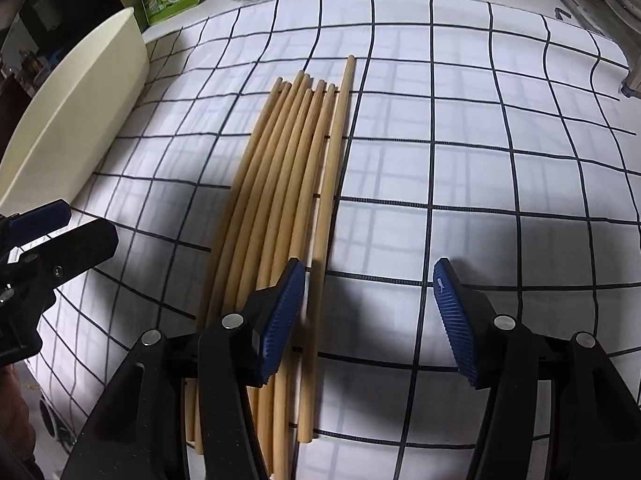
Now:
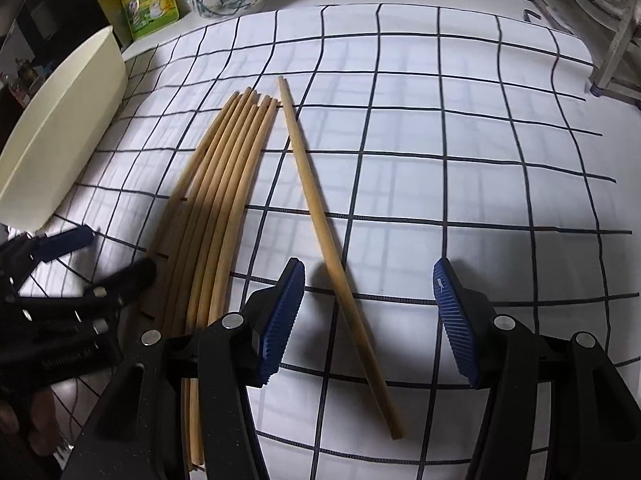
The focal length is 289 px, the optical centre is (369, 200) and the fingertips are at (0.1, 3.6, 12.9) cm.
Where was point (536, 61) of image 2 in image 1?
[578, 61]
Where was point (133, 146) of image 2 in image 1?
[163, 131]
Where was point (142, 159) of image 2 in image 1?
[176, 145]
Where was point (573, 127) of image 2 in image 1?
[612, 126]
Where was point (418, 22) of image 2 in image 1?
[470, 16]
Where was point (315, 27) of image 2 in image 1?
[363, 14]
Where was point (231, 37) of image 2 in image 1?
[269, 19]
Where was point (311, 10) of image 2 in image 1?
out of view
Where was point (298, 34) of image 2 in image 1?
[345, 20]
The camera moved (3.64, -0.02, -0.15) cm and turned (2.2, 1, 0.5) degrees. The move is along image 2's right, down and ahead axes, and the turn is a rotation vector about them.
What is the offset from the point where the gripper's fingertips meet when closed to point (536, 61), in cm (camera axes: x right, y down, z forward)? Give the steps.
Match in image 1: (578, 61)
Lens distortion: too large to triangulate
Estimated depth ≈ 17.7 cm
Right of the camera ≈ 13.0 cm
Down from the camera ≈ -10.8 cm
From the fingertips = (right, down, depth) - fingertips = (13.0, -10.8, 17.7) - (0.1, 3.6, 12.9) = (12.9, -14.4, 4.8) cm
Between the fingers? no
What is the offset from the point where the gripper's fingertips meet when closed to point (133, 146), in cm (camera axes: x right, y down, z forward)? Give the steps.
Match in image 1: (163, 131)
Lens distortion: too large to triangulate
Estimated depth ≈ 18.9 cm
Right of the camera ≈ -20.9 cm
Down from the camera ≈ -4.8 cm
From the fingertips = (right, down, depth) - fingertips = (-20.9, -4.8, 18.9) - (0.1, 3.6, 12.9) = (-21.0, -8.4, 6.0) cm
Between the fingers? no
